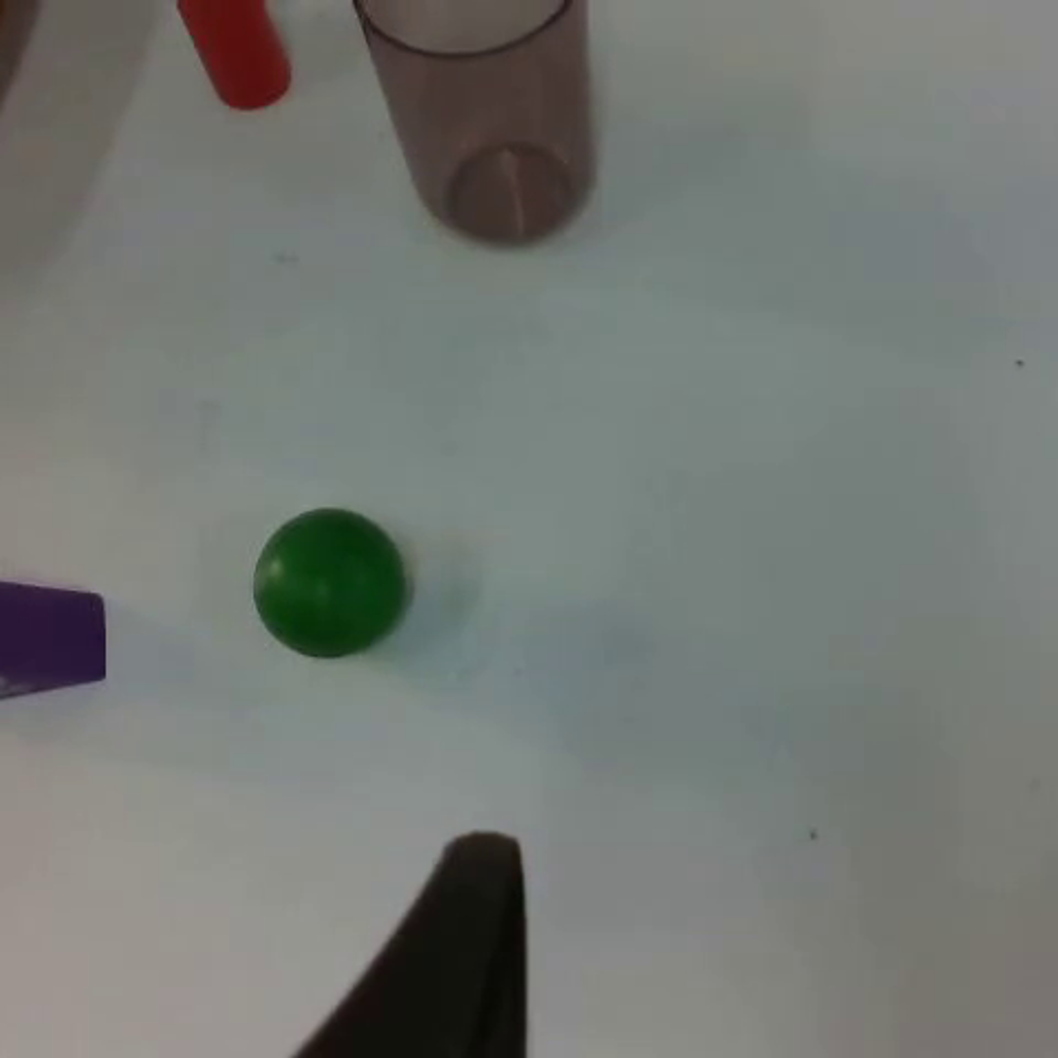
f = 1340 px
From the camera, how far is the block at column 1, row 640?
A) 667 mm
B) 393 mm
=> B
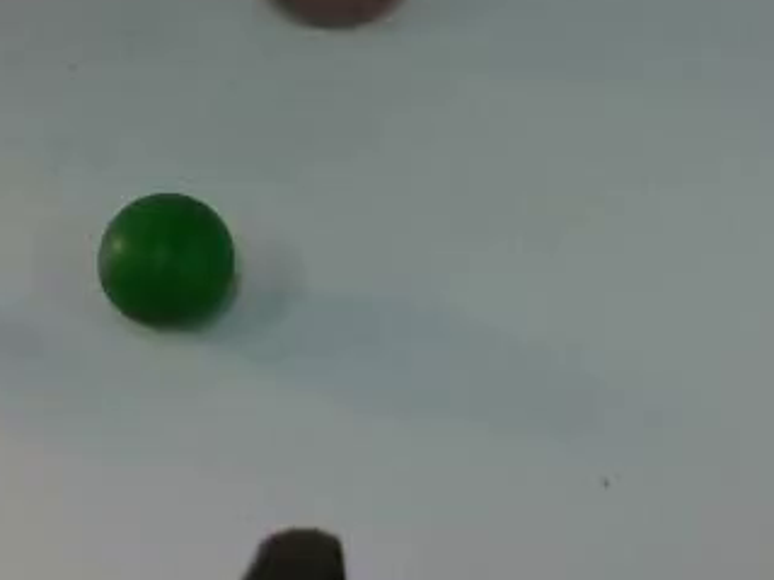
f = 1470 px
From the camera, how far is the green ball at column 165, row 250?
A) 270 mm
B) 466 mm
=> B
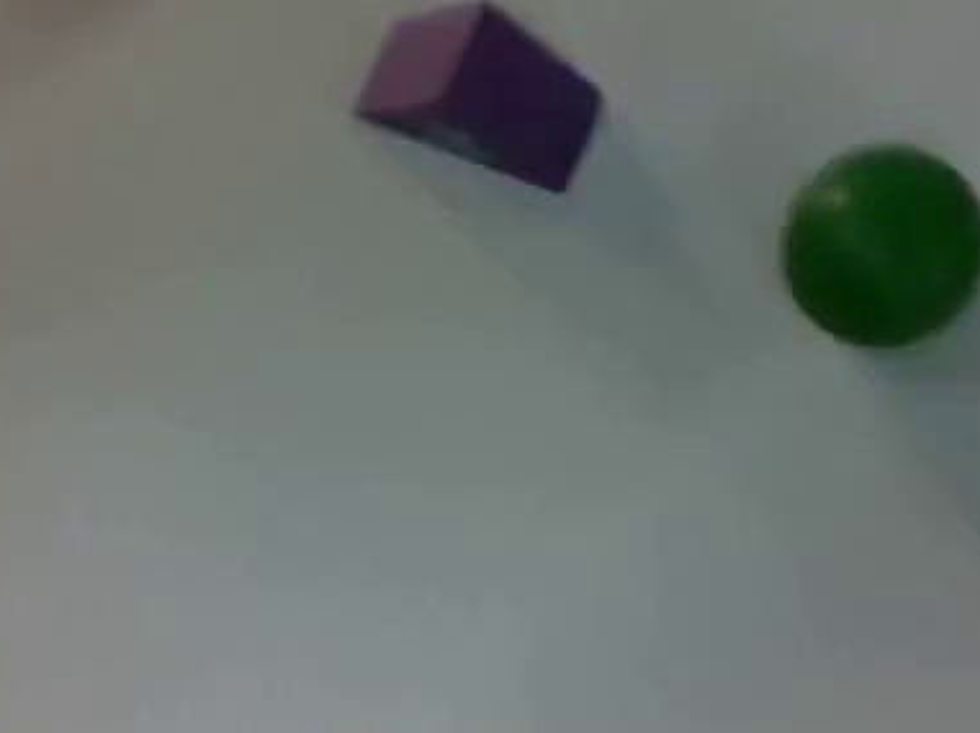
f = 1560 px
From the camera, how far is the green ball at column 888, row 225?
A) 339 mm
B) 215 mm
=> A
